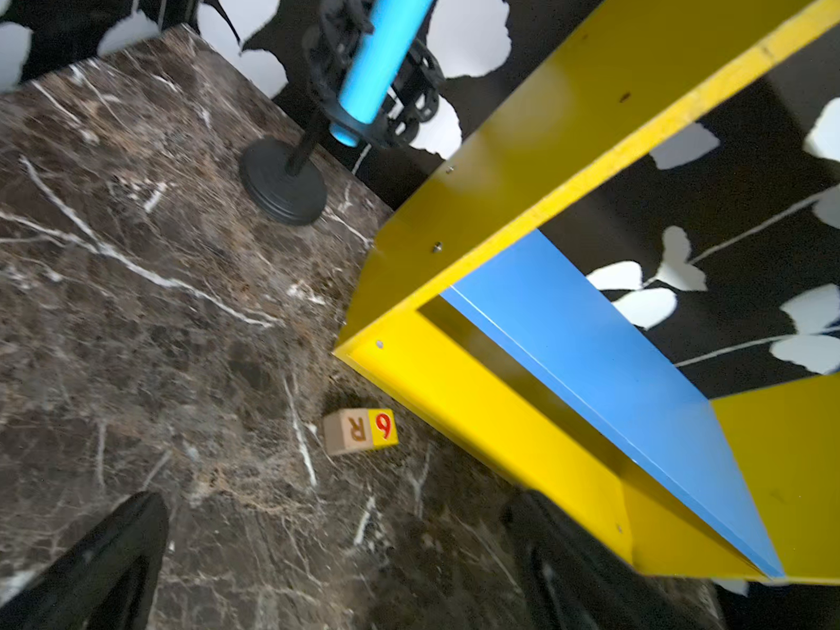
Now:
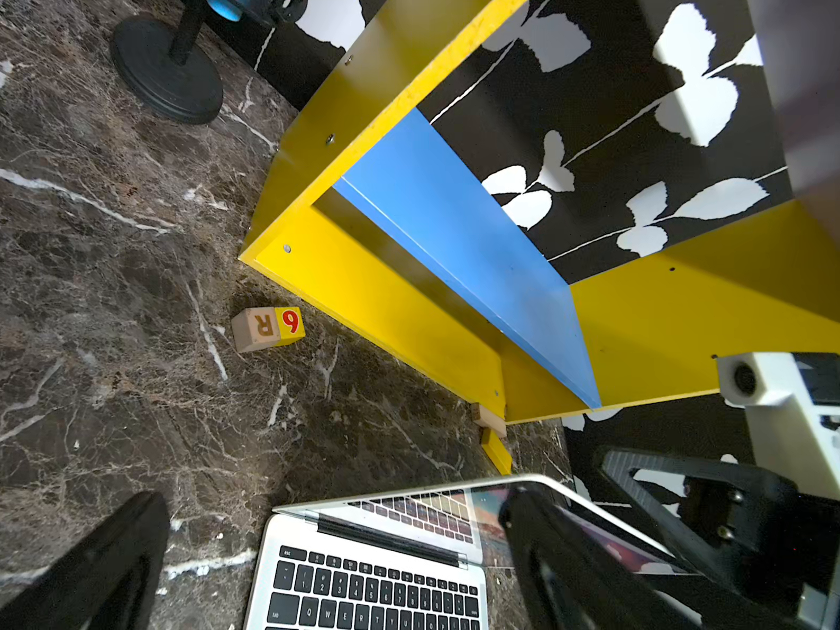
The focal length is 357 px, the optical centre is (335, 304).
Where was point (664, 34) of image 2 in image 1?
[816, 128]
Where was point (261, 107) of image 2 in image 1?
[358, 207]
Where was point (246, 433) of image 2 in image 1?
[331, 551]
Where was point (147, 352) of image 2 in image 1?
[243, 449]
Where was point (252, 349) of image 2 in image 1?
[342, 453]
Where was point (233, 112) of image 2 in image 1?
[333, 213]
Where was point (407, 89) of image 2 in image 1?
[533, 209]
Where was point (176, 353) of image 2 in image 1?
[269, 452]
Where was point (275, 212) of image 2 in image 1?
[376, 313]
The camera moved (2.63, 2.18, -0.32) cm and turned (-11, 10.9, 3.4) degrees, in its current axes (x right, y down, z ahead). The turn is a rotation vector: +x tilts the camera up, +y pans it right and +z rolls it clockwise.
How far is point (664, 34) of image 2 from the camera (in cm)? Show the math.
In image 1: (816, 128)
Lens distortion: small, but non-square pixels can throw off triangulation
Estimated depth ≈ 41.5 cm
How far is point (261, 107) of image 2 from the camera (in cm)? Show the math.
In image 1: (358, 207)
Lens distortion: small, but non-square pixels can throw off triangulation
Estimated depth ≈ 45.2 cm
